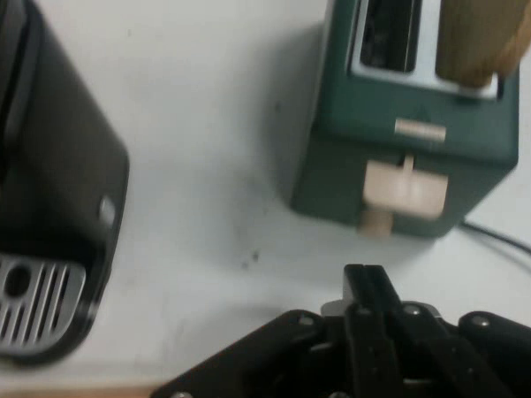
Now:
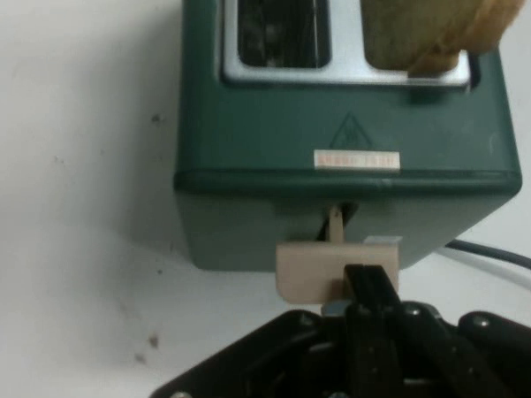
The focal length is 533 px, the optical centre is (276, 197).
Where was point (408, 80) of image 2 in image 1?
[459, 89]
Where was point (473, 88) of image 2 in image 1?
[498, 100]
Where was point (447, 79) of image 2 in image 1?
[483, 93]
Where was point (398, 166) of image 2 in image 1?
[443, 137]
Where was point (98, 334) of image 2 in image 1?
[220, 245]
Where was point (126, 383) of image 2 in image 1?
[234, 279]
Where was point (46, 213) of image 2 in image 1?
[195, 161]
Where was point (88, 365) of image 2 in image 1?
[211, 263]
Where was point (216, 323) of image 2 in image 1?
[299, 252]
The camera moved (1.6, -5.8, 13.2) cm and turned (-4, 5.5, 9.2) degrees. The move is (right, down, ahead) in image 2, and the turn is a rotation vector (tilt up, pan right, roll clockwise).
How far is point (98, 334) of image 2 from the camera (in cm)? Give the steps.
In image 1: (220, 245)
Lens distortion: small
With the camera's turn undone = (220, 245) rotated by (4, -5.5, -9.2) degrees = (174, 221)
Shift in y = 221 - 334 = -113 px
Pixels from centre = 221 - 197 = 24 px
Depth = (focal length * move down - pixels from centre * move ahead) / shift = (533 * (-5.8) - 24 * 13.2) / (-113) = (-3091.4 - 316.8) / (-113) = -3408.2 / (-113) = 30.2 cm
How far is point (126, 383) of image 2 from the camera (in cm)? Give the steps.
In image 1: (234, 279)
Lens distortion: small
With the camera's turn undone = (234, 279) rotated by (4, -5.5, -9.2) degrees = (194, 252)
Shift in y = 252 - 383 = -131 px
Pixels from centre = 252 - 197 = 55 px
Depth = (focal length * move down - pixels from centre * move ahead) / shift = (533 * (-5.8) - 55 * 13.2) / (-131) = (-3091.4 - 726) / (-131) = -3817.4 / (-131) = 29.1 cm
